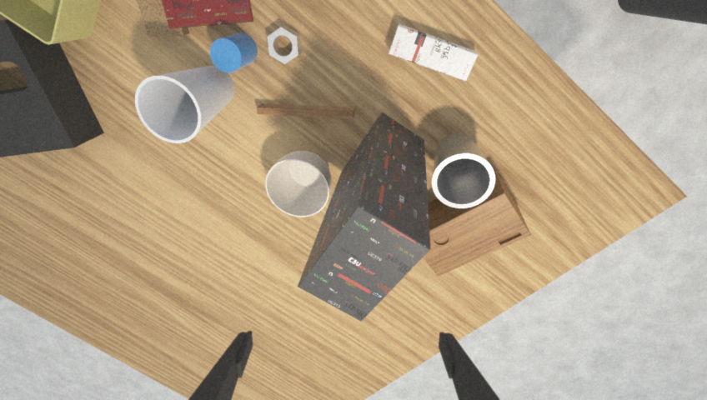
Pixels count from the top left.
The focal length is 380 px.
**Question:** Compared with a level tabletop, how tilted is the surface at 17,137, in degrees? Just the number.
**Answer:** 0

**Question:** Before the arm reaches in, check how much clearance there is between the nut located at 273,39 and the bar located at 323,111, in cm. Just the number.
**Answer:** 4.9

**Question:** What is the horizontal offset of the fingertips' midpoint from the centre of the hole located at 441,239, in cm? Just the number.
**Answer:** 15.9

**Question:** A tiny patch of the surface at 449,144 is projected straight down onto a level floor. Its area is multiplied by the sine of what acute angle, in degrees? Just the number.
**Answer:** 6

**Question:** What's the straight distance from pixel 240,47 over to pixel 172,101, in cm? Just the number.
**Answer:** 9.8

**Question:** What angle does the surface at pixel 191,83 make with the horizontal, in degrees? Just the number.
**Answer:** 85

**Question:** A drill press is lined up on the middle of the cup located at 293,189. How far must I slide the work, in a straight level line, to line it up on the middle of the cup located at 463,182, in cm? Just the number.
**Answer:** 18.5

